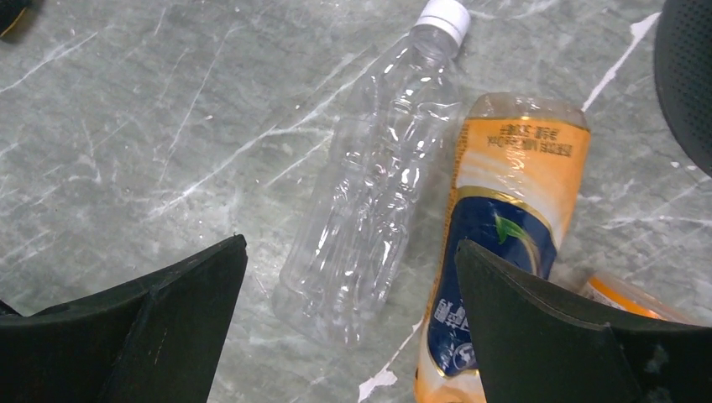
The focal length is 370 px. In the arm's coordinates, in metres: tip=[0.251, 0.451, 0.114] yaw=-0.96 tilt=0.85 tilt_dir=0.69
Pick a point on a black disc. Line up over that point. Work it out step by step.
Black disc: pixel (683, 39)
Going straight down, the gripper lands at: (368, 224)
Gap right in the picture ≈ 0.197 m
Gap up in the picture ≈ 0.116 m
Picture right, in the arm's axes = (cos(yaw), sin(yaw)) = (cos(-0.96), sin(-0.96)) = (0.574, -0.819)
Picture up, in the arm's axes = (-sin(yaw), cos(yaw)) = (0.819, 0.574)
Move = gap right * picture right + gap up * picture up = 0.197 * (0.574, -0.819) + 0.116 * (0.819, 0.574) = (0.208, -0.095) m
Target = tip + move = (0.251, 0.451) + (0.208, -0.095) = (0.459, 0.356) m
Length of the move = sqrt(0.208^2 + (-0.095)^2) = 0.229 m
Lined up before the move (within 0.02 m)? 0.229 >= 0.02, so no
